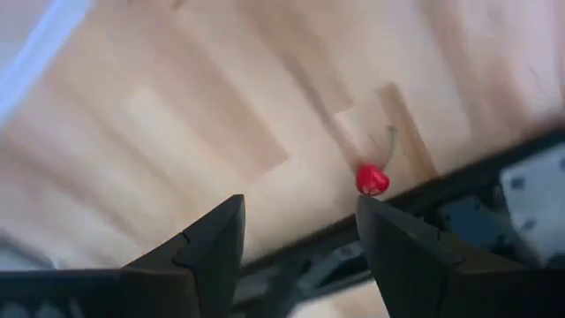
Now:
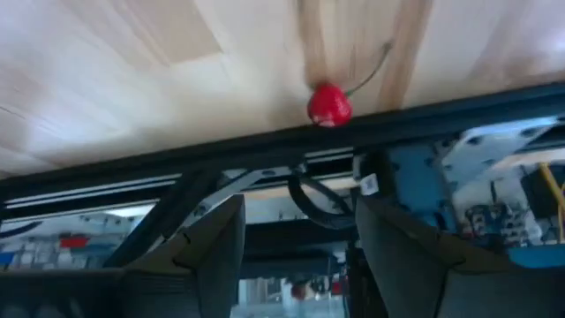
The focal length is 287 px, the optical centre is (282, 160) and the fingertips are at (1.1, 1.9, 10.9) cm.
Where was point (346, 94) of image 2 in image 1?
[380, 168]
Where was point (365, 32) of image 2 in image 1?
[370, 123]
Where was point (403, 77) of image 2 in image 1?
[421, 149]
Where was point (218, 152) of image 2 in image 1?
[305, 242]
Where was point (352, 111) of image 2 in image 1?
[390, 180]
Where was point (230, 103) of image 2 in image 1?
[305, 195]
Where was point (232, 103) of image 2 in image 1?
[306, 195]
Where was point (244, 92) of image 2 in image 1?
[313, 184]
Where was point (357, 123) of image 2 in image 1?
[405, 195]
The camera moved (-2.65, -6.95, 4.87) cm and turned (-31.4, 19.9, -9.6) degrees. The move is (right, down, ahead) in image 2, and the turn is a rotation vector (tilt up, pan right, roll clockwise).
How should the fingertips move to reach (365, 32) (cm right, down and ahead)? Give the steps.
Match in image 1: (370, 123)
Lens distortion: small
With the camera's turn undone = (370, 123) rotated by (31.4, -19.9, 9.6) degrees = (295, -52)
Shift in y = -52 - 32 = -84 px
Pixels from centre = -52 - 160 = -212 px
Depth = (focal length × move down - pixels from centre × move ahead) / shift = (287 × (-6.95) - (-212) × 4.87) / (-84) = (-1994.65 - (-1032.44)) / (-84) = -962.21 / (-84) = 11.5 cm
Right of the camera = (x - centre x) × depth / focal length = (365 - 282) × 11.5 / 287 = 3.3 cm
Down from the camera = (y - centre y) × depth / focal length = (32 - 160) × 11.5 / 287 = -5.1 cm
From the fingertips = (right, down, depth) - fingertips = (3.3, -5.1, 11.5) - (1.1, 1.9, 10.9) = (2.2, -7.0, 0.6) cm
Would the fingertips close on that exact spot? no
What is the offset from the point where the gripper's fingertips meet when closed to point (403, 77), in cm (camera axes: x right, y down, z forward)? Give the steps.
Match in image 1: (421, 149)
Lens distortion: small
With the camera's turn undone = (421, 149) rotated by (31.4, -19.9, 9.6) degrees = (336, -1)
Shift in y = -1 - 77 = -78 px
Pixels from centre = -1 - 160 = -161 px
Depth = (focal length × move down - pixels from centre × move ahead) / shift = (287 × (-6.95) - (-161) × 4.87) / (-78) = (-1994.65 - (-784.07)) / (-78) = -1210.58 / (-78) = 15.5 cm
Right of the camera = (x - centre x) × depth / focal length = (403 - 282) × 15.5 / 287 = 6.5 cm
Down from the camera = (y - centre y) × depth / focal length = (77 - 160) × 15.5 / 287 = -4.5 cm
From the fingertips = (right, down, depth) - fingertips = (6.5, -4.5, 15.5) - (1.1, 1.9, 10.9) = (5.4, -6.4, 4.6) cm
Would the fingertips close on that exact spot? no
